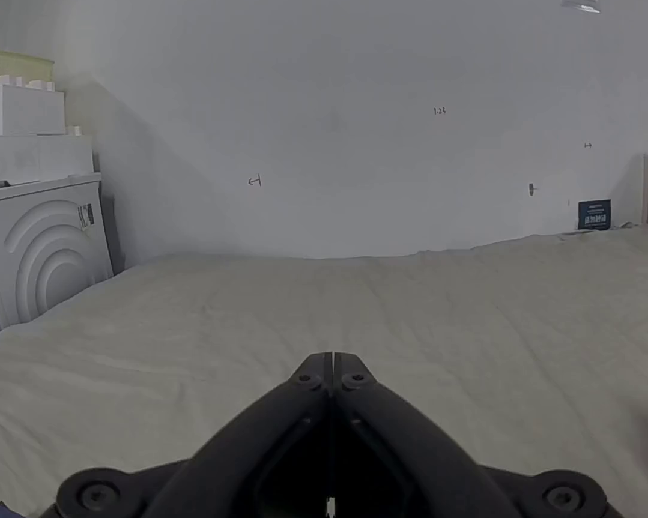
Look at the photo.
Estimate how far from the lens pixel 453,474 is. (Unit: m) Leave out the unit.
0.058
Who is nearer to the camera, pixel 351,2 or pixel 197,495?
pixel 197,495
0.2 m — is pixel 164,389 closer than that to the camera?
No.
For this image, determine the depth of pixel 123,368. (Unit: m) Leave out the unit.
0.506
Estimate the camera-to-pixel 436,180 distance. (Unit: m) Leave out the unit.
1.085
